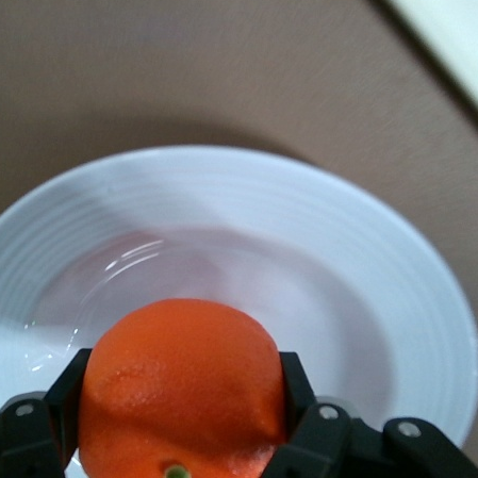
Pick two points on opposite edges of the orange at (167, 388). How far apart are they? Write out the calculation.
Real size ≈ 6.2 cm
Edge pixels: (82, 388), (282, 388)
Size in pixels = 282 − 82 = 200 px
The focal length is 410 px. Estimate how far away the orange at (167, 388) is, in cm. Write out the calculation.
Distance = focal length × real size ÷ size in pixels = 410 × 6.2 ÷ 200 = 12.7 cm
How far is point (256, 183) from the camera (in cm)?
14.8
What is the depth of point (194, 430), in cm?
11.2
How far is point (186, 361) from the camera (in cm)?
12.1
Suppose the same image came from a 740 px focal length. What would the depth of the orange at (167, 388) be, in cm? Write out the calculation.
Distance = focal length × real size ÷ size in pixels = 740 × 6.2 ÷ 200 = 22.9 cm
